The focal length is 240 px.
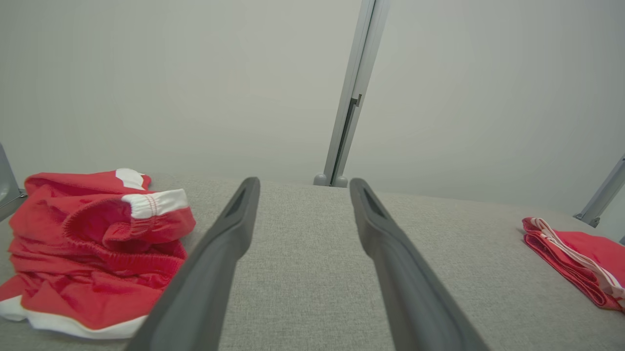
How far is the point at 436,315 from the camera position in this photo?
0.053 meters

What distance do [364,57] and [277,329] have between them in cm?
63.6

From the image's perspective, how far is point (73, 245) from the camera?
0.616ft

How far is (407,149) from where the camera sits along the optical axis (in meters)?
0.764

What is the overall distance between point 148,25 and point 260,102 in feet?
1.042

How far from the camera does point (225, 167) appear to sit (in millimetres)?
745

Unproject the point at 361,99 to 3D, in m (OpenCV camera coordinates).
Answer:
(0.144, -0.200, 0.685)

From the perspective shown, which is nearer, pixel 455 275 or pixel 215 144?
pixel 455 275

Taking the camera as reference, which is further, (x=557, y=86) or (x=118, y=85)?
(x=557, y=86)

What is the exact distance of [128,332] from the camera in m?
0.169

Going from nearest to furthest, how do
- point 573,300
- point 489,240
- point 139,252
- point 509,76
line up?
point 139,252 → point 573,300 → point 489,240 → point 509,76

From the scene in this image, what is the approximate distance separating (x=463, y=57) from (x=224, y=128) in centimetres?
69.6

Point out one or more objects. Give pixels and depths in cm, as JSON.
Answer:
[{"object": "crumpled garment", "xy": [93, 239], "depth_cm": 19.3}]

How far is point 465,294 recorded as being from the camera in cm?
26.1

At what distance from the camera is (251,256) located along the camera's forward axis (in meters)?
0.268

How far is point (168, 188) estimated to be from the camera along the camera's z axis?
373 millimetres

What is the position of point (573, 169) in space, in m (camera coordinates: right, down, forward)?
(0.962, 0.001, 0.835)

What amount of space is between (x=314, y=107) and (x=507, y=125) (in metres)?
0.615
